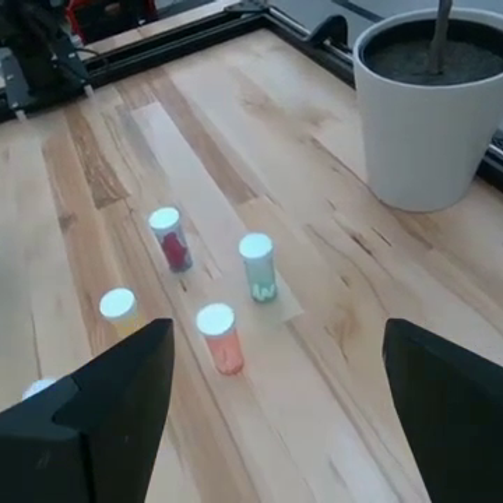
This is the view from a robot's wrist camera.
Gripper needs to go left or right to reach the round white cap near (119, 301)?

Relative to my fingers, the round white cap near (119, 301) is on my left.

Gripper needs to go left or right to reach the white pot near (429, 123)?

Relative to my fingers, the white pot near (429, 123) is on my right.

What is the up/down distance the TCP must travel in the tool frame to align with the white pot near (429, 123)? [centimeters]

The up/down move of the end effector in its own frame that lines it up with the white pot near (429, 123) is 2.9cm up.

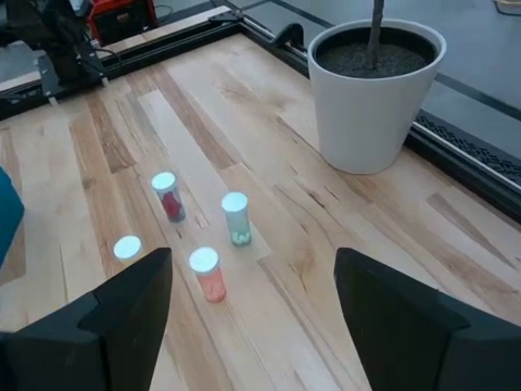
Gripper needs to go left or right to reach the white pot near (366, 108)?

Relative to my fingers, the white pot near (366, 108) is on my right.

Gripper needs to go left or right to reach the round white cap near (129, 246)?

Relative to my fingers, the round white cap near (129, 246) is on my left.

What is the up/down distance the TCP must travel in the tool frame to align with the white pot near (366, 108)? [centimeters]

The up/down move of the end effector in its own frame that lines it up with the white pot near (366, 108) is 1.7cm up.

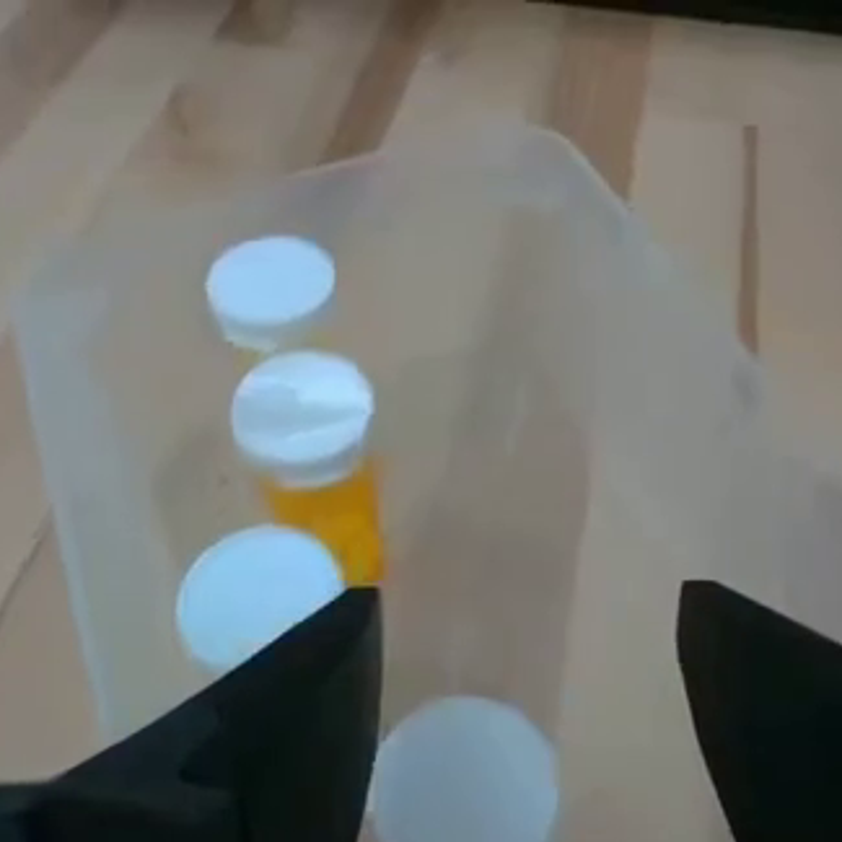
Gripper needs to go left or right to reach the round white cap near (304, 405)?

Relative to my fingers, the round white cap near (304, 405) is on my left.

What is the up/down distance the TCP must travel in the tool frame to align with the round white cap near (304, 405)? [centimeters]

The up/down move of the end effector in its own frame that lines it up with the round white cap near (304, 405) is 1.5cm up.

